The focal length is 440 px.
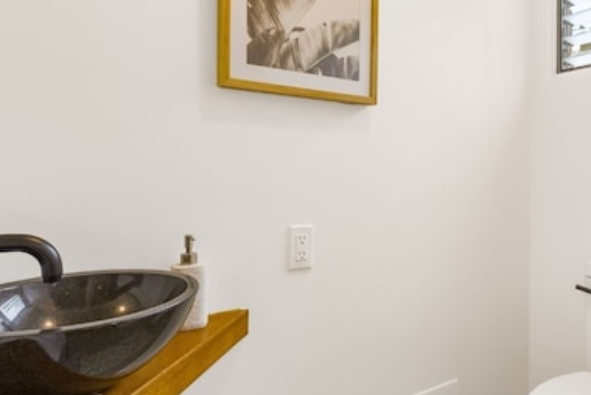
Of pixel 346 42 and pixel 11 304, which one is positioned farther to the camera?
pixel 346 42

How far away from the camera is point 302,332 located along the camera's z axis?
1312 mm

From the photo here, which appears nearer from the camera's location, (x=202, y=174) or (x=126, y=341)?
(x=126, y=341)

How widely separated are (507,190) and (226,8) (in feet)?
4.27

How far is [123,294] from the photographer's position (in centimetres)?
95

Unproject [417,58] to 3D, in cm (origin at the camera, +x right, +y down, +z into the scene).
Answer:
(43, -49, 148)

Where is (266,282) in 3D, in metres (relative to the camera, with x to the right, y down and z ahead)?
(-0.07, 0.24, 1.26)

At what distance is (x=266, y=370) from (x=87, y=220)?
2.01 ft

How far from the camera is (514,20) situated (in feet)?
5.70

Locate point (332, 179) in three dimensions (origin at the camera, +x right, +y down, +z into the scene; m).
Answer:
(0.12, -0.06, 1.34)

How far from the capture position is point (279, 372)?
128 centimetres

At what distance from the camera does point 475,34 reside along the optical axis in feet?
5.32

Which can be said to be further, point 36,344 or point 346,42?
point 346,42

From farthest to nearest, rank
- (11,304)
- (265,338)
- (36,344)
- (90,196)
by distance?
(265,338)
(90,196)
(11,304)
(36,344)

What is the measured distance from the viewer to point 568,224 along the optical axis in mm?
1675

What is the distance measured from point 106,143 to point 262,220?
0.42 meters

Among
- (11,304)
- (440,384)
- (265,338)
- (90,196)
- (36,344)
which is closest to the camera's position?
(36,344)

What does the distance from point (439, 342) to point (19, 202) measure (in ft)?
4.40

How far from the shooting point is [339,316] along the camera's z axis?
137 centimetres

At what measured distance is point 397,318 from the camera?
1475mm

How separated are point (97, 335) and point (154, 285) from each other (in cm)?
33

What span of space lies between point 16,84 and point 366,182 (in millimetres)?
911

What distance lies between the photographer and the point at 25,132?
3.32ft
